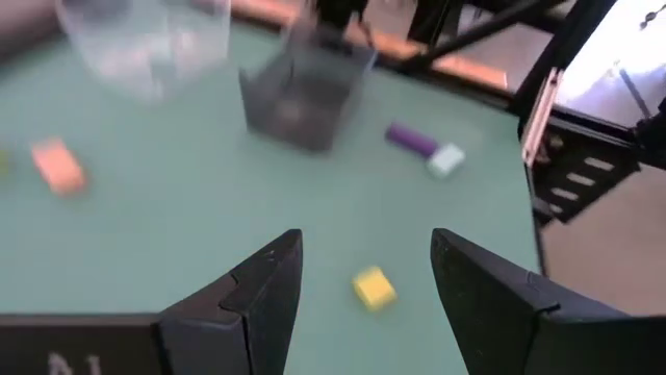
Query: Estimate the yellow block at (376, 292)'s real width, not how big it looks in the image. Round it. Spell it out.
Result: Three centimetres.
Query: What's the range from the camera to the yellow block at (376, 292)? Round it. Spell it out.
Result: Thirty-two centimetres.
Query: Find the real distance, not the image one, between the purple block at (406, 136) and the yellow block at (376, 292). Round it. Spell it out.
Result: Twenty-five centimetres.
